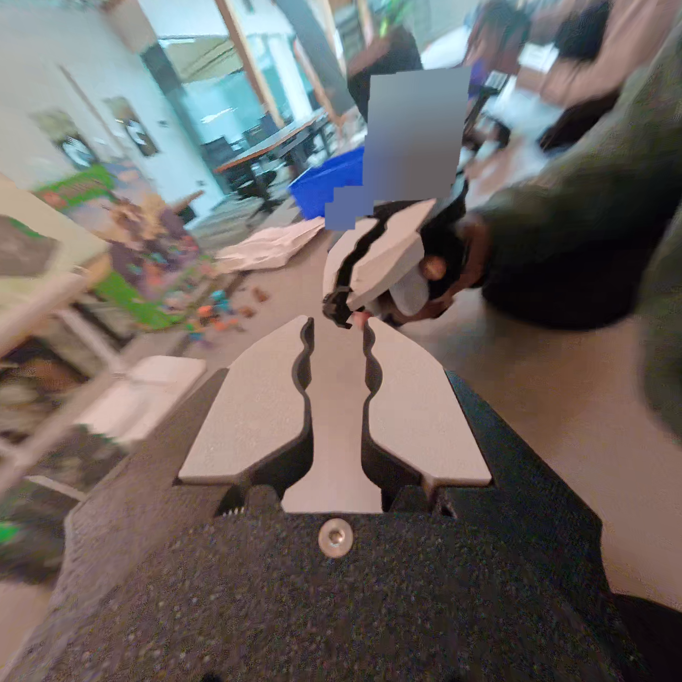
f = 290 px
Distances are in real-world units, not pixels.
The point at (50, 584) lies at a distance from the point at (140, 461) of about 13 in.
The point at (158, 64) sits 184 in from the camera.
The point at (606, 41) sits 24 in from the camera.
The picture puts the point at (0, 480) at a depth of 15 in.
Behind the point at (140, 461), at a greater camera distance, sits the point at (50, 584), by 7 in.
The distance from the camera to the point at (83, 23) is 156 in.
In camera coordinates, the point at (350, 501) has a depth of 8 in.
